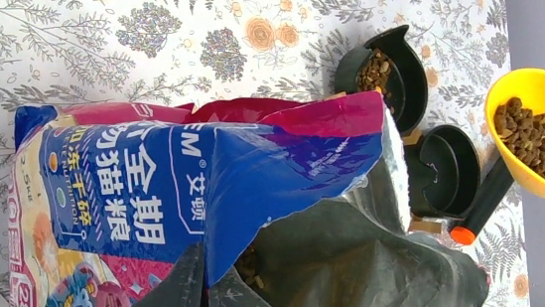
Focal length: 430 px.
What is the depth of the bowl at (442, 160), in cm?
59.8
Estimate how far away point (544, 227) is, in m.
0.733
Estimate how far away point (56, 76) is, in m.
0.413
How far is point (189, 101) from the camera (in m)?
0.473
